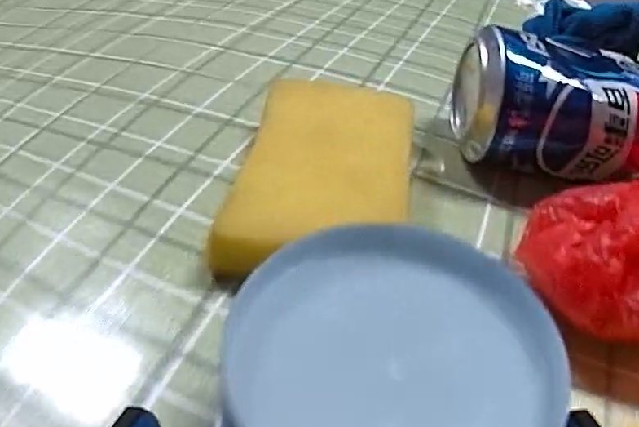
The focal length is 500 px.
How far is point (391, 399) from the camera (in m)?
0.088
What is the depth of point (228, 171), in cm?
20.0
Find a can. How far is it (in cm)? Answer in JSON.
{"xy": [559, 107], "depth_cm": 17.8}
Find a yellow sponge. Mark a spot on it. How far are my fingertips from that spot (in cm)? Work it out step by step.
Where the fingertips would meet: at (350, 405), depth ≈ 13.1 cm
Yellow sponge: at (328, 158), depth ≈ 17.4 cm
Ahead = object depth − fingertip depth = 17.4 − 13.1 = 4.3 cm
Right of the fingertips ≈ -0.8 cm
Down from the fingertips ≈ -7.6 cm
Distance = √(ahead² + right² + down²) = √(4.3² + (-0.8)² + (-7.6)²) = 8.8 cm
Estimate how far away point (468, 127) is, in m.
0.202
